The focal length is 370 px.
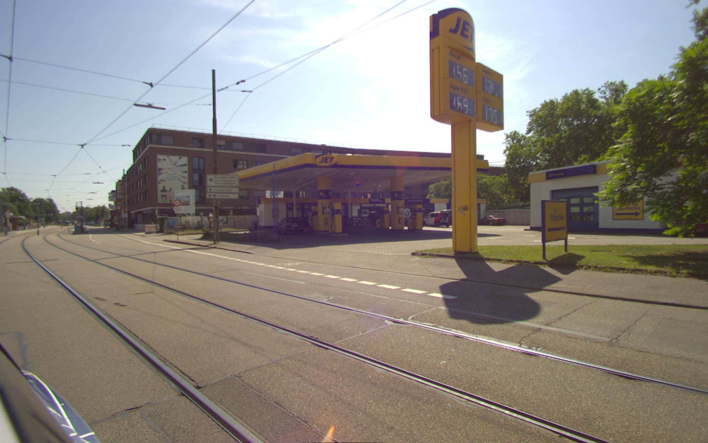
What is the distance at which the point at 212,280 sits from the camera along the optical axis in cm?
962

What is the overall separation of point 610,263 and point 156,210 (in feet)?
224

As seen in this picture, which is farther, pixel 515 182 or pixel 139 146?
pixel 139 146

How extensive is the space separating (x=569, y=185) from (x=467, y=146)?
58.3 feet

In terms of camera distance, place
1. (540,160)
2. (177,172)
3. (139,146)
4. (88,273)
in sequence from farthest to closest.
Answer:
1. (139,146)
2. (177,172)
3. (540,160)
4. (88,273)

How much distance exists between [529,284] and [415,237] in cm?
1692

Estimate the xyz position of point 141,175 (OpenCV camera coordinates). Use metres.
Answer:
(-41.14, -8.57, 72.95)

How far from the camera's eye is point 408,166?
26.2 metres

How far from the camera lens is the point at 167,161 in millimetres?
65374

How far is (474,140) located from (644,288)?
22.5 ft

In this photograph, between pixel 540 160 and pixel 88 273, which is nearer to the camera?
pixel 88 273

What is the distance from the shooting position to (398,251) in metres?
17.2

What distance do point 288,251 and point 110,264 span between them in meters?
7.57

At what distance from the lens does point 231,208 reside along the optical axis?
7096 centimetres

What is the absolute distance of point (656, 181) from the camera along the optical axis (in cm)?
1010

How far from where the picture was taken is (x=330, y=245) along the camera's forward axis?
21.1 m

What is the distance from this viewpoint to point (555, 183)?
2712cm

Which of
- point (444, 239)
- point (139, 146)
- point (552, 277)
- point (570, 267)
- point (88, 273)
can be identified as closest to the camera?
point (552, 277)

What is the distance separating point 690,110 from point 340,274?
12453mm

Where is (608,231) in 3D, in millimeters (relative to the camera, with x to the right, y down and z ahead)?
(16584, 699, 23493)

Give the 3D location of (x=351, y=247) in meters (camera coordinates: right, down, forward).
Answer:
(0.14, 1.41, 19.67)

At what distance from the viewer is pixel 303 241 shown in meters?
25.2

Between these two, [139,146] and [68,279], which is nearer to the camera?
[68,279]
